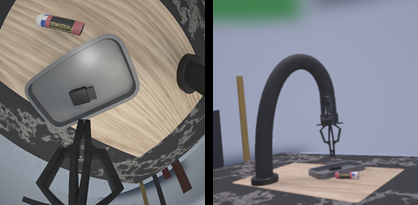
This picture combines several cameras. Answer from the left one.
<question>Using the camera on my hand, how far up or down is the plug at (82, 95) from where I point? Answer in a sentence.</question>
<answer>Measured in the wrist cam image, the plug at (82, 95)'s vertical distance from the end effector's aim line is 3.1 centimetres up.</answer>
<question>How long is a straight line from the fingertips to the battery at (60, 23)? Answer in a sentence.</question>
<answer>The separation between the fingertips and the battery at (60, 23) measures 14.7 centimetres.</answer>
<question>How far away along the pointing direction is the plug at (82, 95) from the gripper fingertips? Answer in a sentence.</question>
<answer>The forward offset of the plug at (82, 95) from the gripper's fingertips along the gripper's axis is 2.9 centimetres.</answer>
